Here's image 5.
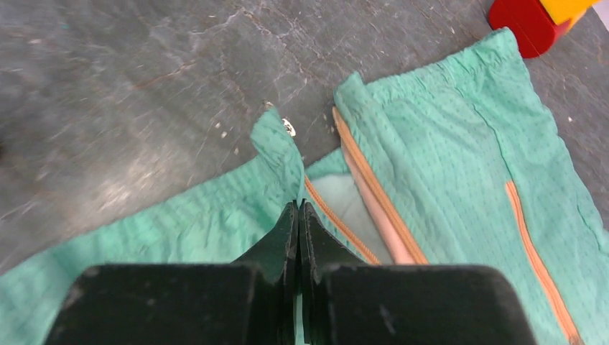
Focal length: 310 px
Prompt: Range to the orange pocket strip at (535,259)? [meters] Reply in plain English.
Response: That's 0.246 m.

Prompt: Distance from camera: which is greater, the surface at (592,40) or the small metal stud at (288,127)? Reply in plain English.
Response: The surface at (592,40) is deeper.

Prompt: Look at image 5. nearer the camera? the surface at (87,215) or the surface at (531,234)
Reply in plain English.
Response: The closer one is the surface at (87,215).

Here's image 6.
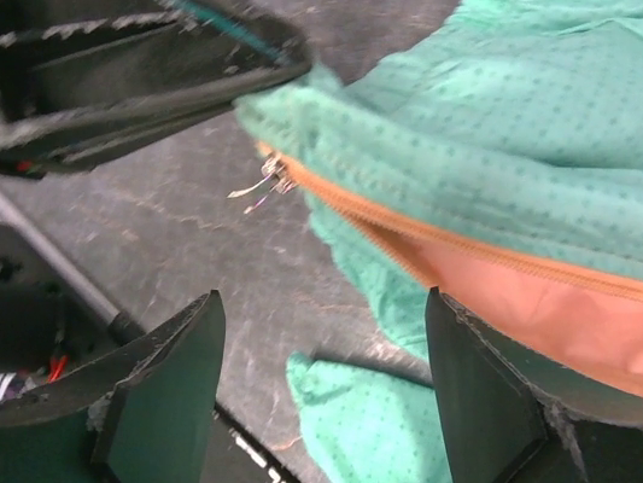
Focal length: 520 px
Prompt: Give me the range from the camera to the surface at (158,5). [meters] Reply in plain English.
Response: Close to 0.140 m.

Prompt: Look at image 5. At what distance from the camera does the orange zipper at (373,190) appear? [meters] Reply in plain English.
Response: Depth: 0.202 m.

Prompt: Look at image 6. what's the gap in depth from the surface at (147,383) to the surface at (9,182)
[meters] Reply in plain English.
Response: Around 0.347 m, I think.

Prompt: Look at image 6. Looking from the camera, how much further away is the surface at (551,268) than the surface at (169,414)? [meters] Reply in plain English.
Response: Estimated 0.056 m.

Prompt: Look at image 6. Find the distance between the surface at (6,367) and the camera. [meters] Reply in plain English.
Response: 0.330 m or so.

